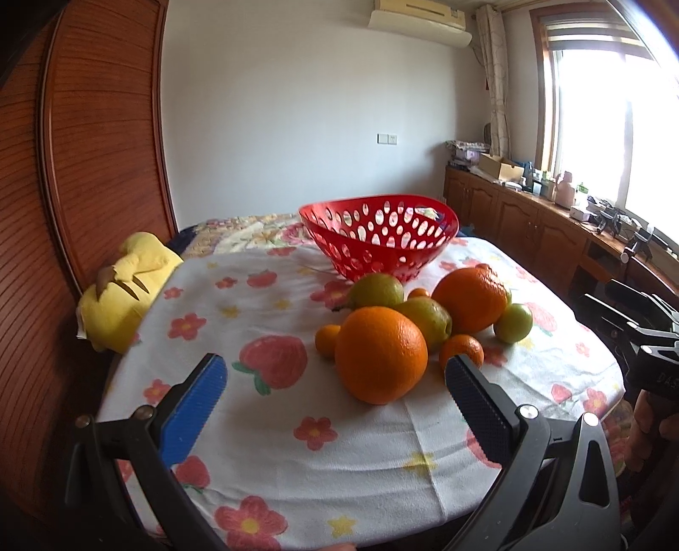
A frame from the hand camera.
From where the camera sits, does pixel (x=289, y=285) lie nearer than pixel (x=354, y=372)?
No.
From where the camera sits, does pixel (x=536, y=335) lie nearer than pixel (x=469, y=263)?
Yes.
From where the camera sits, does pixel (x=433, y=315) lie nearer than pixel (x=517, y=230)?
Yes.
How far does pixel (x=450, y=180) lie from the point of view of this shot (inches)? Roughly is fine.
82 in.
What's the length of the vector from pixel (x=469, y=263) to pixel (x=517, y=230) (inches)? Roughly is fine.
52 in.
